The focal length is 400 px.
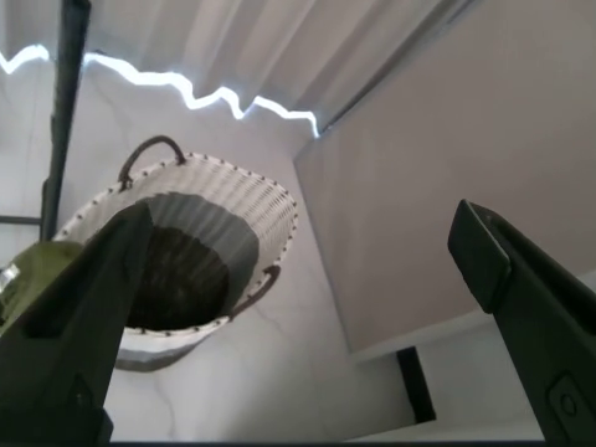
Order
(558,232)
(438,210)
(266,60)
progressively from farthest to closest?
(266,60), (438,210), (558,232)

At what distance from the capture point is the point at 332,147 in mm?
1448

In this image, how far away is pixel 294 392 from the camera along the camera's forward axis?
1151 mm

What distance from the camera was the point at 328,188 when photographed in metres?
1.437

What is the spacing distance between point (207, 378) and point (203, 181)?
1.748ft

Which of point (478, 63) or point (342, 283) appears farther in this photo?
point (342, 283)

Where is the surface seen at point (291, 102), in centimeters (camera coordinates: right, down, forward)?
(-3.1, -48.5, 160.1)

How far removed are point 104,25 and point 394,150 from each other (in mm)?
947

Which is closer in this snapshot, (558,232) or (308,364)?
(558,232)

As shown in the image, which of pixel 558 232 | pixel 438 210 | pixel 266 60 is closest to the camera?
pixel 558 232

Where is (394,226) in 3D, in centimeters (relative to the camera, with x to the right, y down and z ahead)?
(28.0, 0.9, 120.1)

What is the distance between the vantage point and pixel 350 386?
1254 mm

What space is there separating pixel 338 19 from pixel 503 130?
2.100ft

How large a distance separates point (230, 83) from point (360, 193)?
2.062 ft

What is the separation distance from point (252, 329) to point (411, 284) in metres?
0.471

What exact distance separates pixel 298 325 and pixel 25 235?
2.635 ft

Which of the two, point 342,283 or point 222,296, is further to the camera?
point 342,283

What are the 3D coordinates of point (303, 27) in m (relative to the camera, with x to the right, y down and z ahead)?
(0.016, -0.631, 1.286)

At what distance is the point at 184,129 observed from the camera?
1.345 meters

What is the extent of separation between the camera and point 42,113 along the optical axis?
3.607 feet

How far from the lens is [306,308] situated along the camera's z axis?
130.0cm

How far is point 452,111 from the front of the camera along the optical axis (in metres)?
1.098

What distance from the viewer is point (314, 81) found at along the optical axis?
4.984ft
